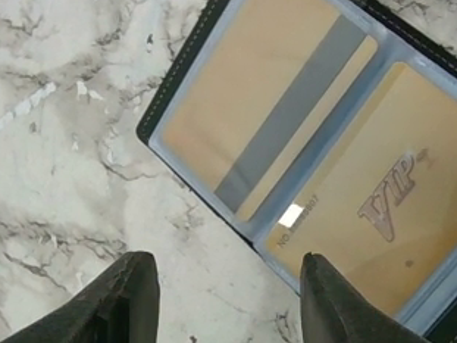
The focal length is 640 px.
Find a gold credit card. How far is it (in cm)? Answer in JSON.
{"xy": [420, 167], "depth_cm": 21.3}
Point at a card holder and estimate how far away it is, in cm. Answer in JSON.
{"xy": [299, 56], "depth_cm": 23.5}
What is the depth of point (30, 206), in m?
0.326
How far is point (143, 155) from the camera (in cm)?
28.6
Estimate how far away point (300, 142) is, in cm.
23.5
